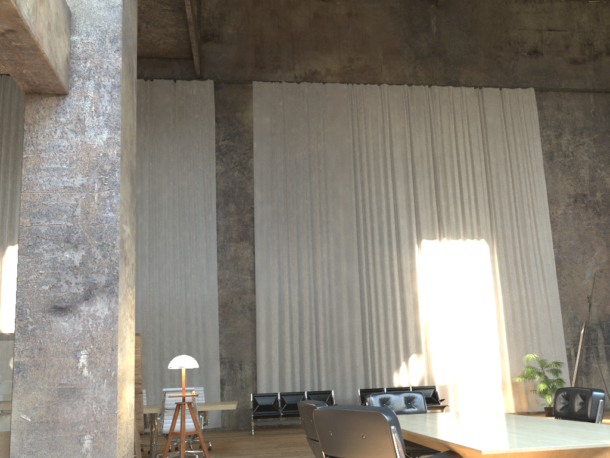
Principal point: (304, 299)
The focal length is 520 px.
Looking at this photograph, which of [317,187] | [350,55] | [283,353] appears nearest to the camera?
[283,353]

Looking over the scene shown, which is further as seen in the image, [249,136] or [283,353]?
[249,136]

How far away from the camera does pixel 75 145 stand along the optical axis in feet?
13.2

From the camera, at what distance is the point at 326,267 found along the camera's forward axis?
42.2 ft

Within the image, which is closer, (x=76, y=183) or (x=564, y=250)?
(x=76, y=183)

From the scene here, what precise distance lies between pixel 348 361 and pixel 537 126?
8.23 metres

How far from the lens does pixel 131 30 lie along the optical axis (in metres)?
4.65

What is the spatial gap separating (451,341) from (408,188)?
4.02 meters

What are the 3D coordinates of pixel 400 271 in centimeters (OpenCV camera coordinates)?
(238, -72, 1304)

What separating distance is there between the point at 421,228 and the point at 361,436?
11.3 meters

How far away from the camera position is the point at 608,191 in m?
14.2

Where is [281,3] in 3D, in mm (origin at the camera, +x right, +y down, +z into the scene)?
(-631, -7944, 14037)

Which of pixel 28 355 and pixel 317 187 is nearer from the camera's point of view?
pixel 28 355

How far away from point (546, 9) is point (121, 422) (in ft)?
54.5

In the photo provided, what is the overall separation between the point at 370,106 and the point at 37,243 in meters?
11.4

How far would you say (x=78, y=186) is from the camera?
399 cm

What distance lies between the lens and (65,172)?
4.00 metres

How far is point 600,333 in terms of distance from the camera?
13549mm

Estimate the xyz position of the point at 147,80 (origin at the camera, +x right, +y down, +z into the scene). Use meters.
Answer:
(-3.95, -5.48, 13.12)

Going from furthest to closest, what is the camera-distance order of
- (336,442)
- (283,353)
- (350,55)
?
(350,55) → (283,353) → (336,442)

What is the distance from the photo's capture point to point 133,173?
4.54 metres

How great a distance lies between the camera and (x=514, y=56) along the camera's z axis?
14.6 m

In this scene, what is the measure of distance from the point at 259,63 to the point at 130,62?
10.0m
